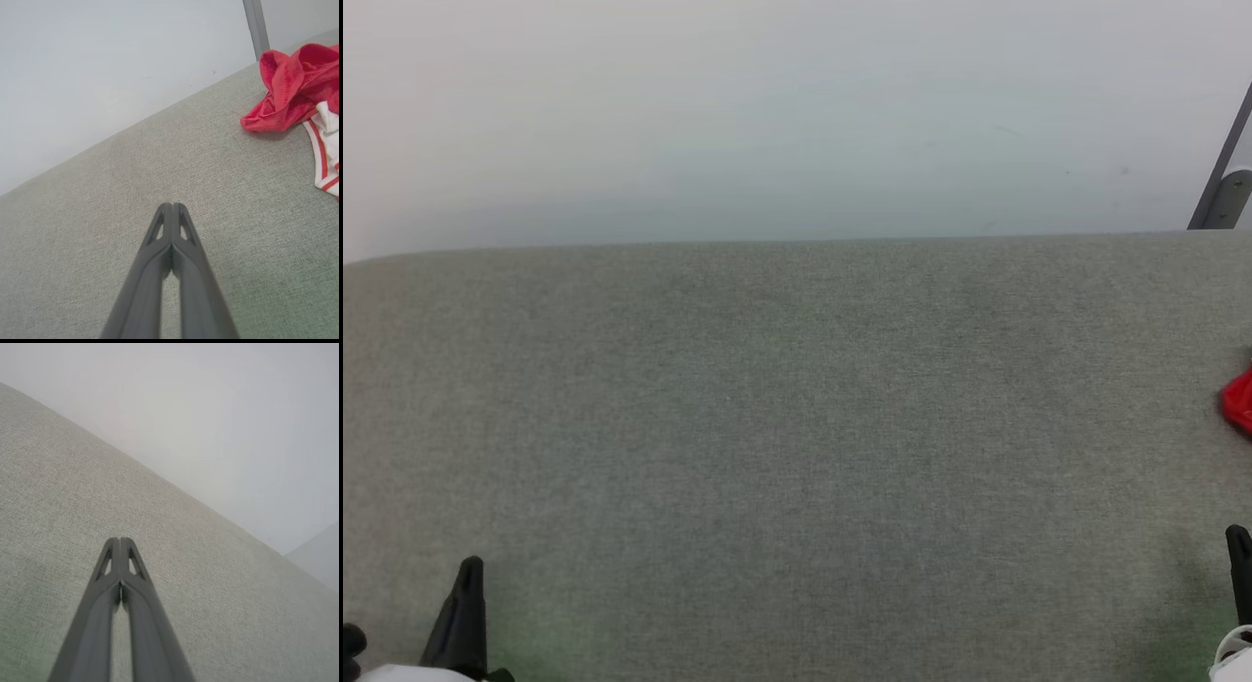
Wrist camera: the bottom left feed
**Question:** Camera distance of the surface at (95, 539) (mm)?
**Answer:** 207

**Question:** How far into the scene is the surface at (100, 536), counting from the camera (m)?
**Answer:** 0.213

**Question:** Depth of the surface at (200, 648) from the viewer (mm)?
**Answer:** 203

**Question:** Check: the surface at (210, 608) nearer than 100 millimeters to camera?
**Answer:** no

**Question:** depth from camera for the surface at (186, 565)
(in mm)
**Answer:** 258

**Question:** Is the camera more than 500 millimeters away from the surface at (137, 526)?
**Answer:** no

